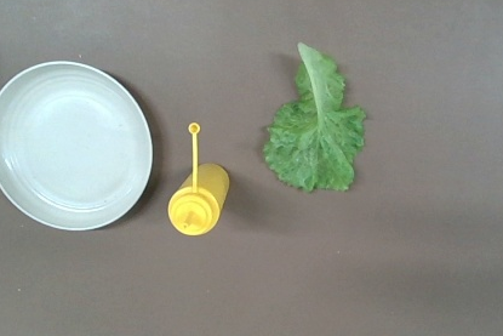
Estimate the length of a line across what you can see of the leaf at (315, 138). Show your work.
Real size ≈ 13.9 cm
Endpoints: (298, 187), (339, 74)
Apparent size = √((339 - 298)² + (187 - 74)²) = 120 px
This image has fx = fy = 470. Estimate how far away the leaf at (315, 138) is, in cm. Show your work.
Depth = focal length × real size / apparent size = 470 × 13.9 / 120 = 54.4 cm
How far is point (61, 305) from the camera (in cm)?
61.3
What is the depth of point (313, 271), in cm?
59.4
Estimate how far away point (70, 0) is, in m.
0.536
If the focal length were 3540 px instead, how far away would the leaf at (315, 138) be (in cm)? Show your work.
Depth = focal length × real size / apparent size = 3540 × 13.9 / 120 = 410.1 cm
